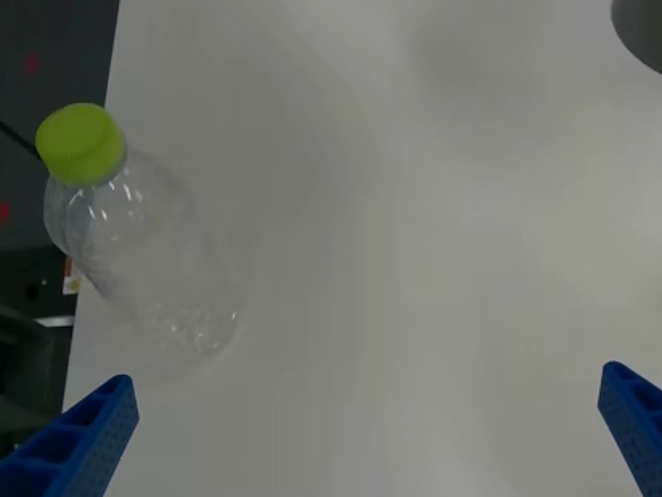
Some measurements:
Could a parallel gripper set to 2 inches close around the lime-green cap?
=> yes
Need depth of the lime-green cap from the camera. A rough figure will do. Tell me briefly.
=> Roughly 10 inches.
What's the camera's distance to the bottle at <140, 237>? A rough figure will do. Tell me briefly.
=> Maybe 11 inches.
